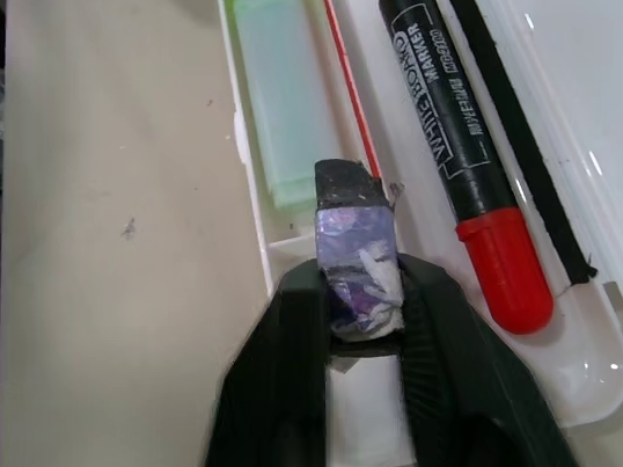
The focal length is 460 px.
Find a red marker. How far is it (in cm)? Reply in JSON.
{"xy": [455, 152], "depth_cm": 14.3}
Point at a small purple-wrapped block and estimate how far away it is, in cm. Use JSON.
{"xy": [353, 252], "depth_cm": 8.4}
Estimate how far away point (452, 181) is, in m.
0.14
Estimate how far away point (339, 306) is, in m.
0.08
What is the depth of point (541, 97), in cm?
15.5
